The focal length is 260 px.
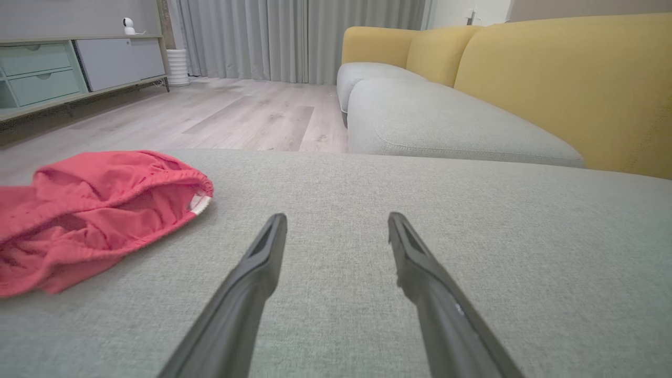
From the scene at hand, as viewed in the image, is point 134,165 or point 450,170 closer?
point 134,165

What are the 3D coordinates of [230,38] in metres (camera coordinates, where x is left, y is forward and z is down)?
(1.318, 3.154, -2.034)

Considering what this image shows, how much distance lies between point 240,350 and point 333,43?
12.108ft

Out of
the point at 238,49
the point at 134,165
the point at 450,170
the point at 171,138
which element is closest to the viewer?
the point at 134,165

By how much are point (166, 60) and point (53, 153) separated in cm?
162.4

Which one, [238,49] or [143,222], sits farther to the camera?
[238,49]

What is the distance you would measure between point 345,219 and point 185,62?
10.631 feet

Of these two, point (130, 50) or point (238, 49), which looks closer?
point (130, 50)

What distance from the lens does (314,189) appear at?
0.30 m

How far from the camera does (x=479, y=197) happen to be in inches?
11.55

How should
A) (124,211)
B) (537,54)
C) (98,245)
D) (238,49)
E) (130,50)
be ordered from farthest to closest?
(238,49) → (130,50) → (537,54) → (124,211) → (98,245)

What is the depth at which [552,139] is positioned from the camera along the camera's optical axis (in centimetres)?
66.0

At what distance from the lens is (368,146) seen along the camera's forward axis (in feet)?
2.25

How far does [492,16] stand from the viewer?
1627 mm

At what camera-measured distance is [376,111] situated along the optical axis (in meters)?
0.81

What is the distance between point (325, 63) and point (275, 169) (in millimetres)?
3408

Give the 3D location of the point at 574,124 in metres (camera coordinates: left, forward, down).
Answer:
(-0.676, 0.699, -0.216)

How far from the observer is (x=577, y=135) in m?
0.69

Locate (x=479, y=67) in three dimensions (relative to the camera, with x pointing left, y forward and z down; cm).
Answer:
(-70.0, 123.3, -64.9)

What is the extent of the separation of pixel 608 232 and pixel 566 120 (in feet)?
2.23

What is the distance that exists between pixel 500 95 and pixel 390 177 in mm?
1038

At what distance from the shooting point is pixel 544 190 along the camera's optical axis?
32.1 cm

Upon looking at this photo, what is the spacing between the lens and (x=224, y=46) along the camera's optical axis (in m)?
3.20
